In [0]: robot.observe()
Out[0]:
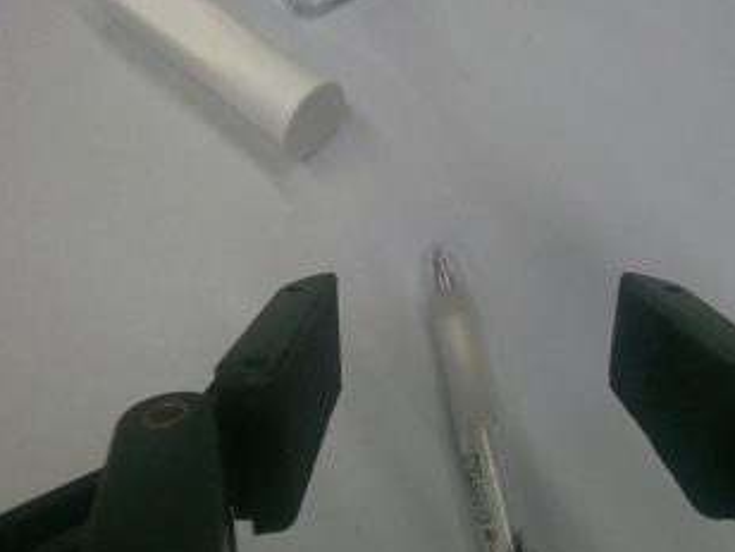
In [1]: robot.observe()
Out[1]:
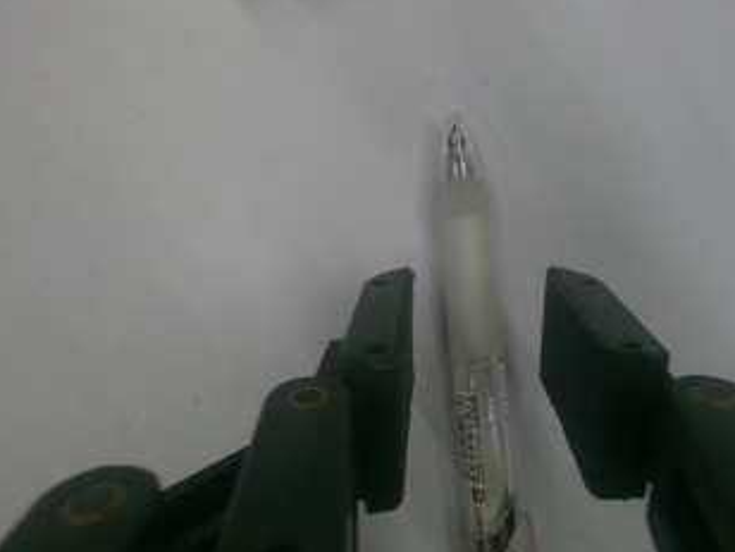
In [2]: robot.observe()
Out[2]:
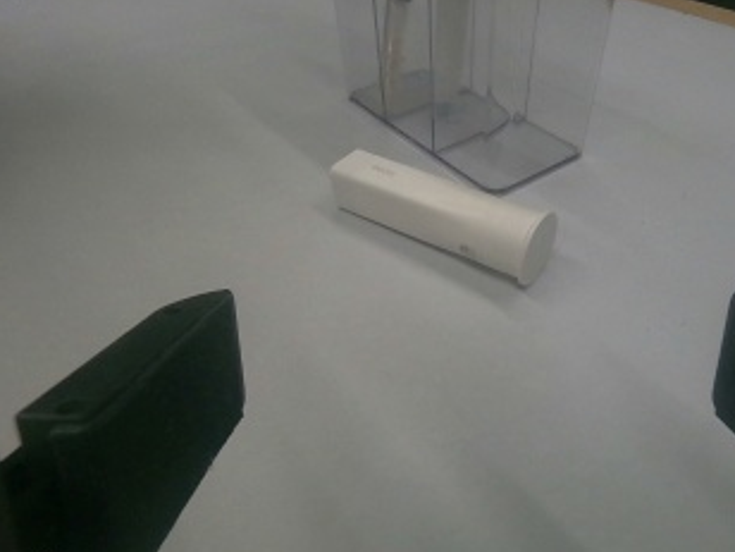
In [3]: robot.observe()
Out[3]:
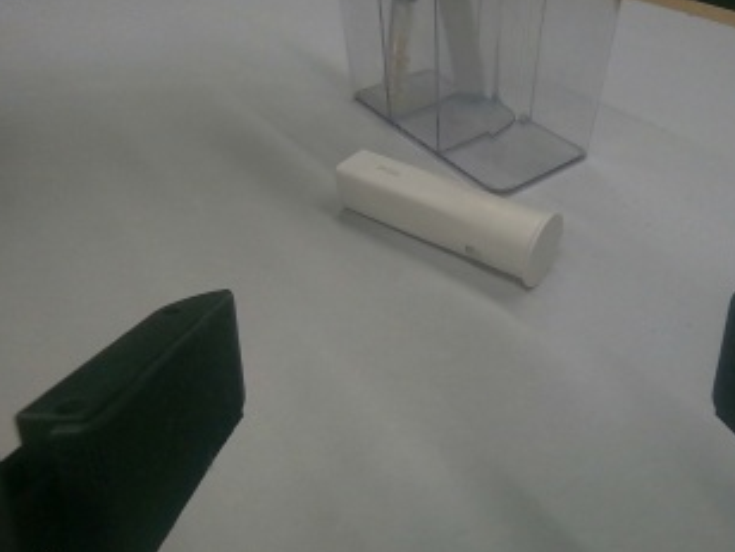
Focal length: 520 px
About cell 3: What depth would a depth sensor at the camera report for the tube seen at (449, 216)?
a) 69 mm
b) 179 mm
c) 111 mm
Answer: b
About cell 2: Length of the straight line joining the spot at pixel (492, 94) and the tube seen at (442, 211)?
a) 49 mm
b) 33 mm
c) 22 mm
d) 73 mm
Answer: a
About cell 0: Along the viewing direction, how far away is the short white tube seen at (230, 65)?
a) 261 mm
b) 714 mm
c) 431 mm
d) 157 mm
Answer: d
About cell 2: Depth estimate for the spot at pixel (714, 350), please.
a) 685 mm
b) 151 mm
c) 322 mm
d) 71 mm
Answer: b
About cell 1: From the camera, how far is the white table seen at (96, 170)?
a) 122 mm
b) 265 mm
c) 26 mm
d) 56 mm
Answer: a
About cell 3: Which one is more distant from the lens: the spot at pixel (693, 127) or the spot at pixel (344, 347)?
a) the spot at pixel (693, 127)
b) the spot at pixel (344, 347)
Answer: a
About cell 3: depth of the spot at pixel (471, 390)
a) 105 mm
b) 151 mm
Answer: b
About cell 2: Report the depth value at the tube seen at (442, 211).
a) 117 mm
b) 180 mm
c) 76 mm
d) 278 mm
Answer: b
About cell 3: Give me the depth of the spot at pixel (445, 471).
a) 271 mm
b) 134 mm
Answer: b
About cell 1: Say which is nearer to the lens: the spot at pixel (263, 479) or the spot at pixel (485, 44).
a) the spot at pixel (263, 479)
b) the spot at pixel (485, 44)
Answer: a
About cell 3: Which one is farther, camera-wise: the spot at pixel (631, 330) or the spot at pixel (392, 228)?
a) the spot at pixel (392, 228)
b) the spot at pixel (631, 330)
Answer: a
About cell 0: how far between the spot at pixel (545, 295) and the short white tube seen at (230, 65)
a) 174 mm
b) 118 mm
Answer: b
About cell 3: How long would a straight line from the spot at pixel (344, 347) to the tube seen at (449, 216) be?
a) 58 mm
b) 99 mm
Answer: a
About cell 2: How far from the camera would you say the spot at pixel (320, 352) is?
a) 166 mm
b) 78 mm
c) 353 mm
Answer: a
